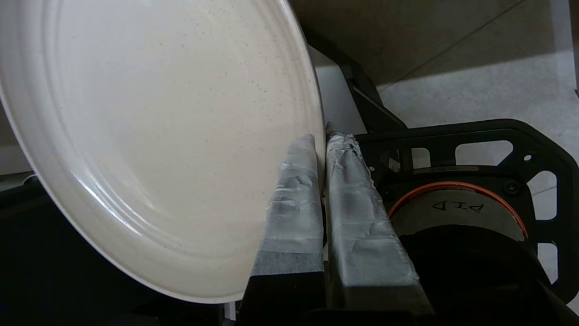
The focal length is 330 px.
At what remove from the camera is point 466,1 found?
0.559m

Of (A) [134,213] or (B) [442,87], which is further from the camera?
(B) [442,87]

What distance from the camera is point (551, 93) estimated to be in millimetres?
562

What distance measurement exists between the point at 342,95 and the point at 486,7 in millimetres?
325

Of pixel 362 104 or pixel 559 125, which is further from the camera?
pixel 559 125

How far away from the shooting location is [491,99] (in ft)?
1.977

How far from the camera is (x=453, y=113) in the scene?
25.10 inches

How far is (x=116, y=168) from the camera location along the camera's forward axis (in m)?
0.206

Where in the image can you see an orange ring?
[459,184]

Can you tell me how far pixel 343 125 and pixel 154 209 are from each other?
0.322m

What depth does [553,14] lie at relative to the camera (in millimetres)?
519

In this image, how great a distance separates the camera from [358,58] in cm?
66.8

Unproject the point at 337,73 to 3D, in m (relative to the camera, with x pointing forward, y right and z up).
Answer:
(0.454, 0.067, 0.122)

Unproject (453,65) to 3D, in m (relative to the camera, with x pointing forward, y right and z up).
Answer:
(0.606, 0.305, 0.181)

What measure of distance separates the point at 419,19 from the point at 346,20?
13.8cm

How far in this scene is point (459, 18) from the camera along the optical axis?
574 mm

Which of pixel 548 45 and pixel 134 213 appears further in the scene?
pixel 548 45

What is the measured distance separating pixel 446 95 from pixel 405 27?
15.1 centimetres
